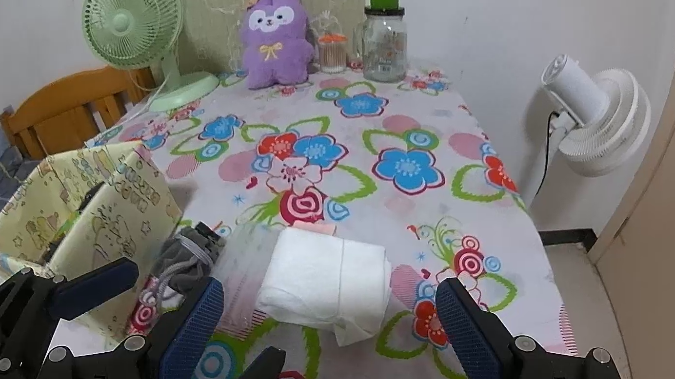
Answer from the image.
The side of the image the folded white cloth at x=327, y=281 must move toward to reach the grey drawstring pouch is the left.
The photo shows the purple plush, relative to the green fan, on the right.
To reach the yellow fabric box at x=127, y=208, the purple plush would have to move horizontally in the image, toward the left.
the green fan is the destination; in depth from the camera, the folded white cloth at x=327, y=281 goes farther
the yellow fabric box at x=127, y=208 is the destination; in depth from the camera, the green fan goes closer
